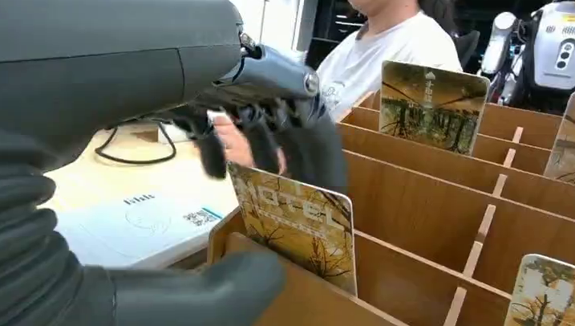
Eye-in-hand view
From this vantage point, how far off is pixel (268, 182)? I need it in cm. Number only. 12.4
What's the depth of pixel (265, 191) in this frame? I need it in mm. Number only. 128
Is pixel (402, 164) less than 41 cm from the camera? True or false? true
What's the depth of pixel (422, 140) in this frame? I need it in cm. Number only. 19.1
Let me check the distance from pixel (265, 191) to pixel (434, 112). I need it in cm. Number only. 10.5
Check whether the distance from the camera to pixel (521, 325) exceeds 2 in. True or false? true
